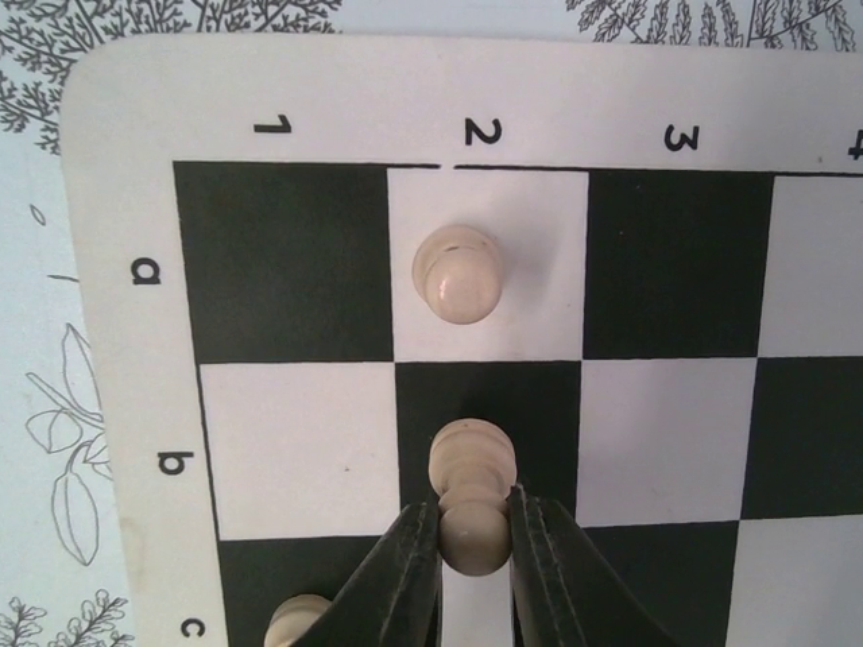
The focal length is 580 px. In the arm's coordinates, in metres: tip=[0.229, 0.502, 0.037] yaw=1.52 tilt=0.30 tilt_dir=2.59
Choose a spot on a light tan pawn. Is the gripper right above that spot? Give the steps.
Light tan pawn: pixel (459, 256)
Going straight down, the gripper lands at: (487, 534)
Gap right in the picture: about -0.003 m
Gap up in the picture: about 0.046 m
Picture right, in the arm's axes = (cos(yaw), sin(yaw)) = (cos(1.52), sin(1.52)) = (0.051, 0.999)
Picture up, in the arm's axes = (-sin(yaw), cos(yaw)) = (-0.999, 0.051)
Move = gap right * picture right + gap up * picture up = -0.003 * (0.051, 0.999) + 0.046 * (-0.999, 0.051) = (-0.046, -0.001) m
Goal = tip + move = (0.229, 0.502) + (-0.046, -0.001) = (0.183, 0.501) m
Distance to move = sqrt((-0.046)^2 + (-0.001)^2) = 0.046 m
Lined up (within 0.02 m)? 0.046 >= 0.02, so no
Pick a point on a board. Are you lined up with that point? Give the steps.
Board: pixel (749, 364)
Going straight down, the gripper lands at: (487, 534)
Gap right in the picture: about 0.058 m
Gap up in the picture: about 0.021 m
Picture right, in the arm's axes = (cos(yaw), sin(yaw)) = (cos(1.52), sin(1.52)) = (0.051, 0.999)
Picture up, in the arm's axes = (-sin(yaw), cos(yaw)) = (-0.999, 0.051)
Move = gap right * picture right + gap up * picture up = 0.058 * (0.051, 0.999) + 0.021 * (-0.999, 0.051) = (-0.018, 0.059) m
Goal = tip + move = (0.229, 0.502) + (-0.018, 0.059) = (0.211, 0.561) m
Distance to move = sqrt((-0.018)^2 + 0.059^2) = 0.062 m
Lined up (within 0.02 m)? 0.062 >= 0.02, so no
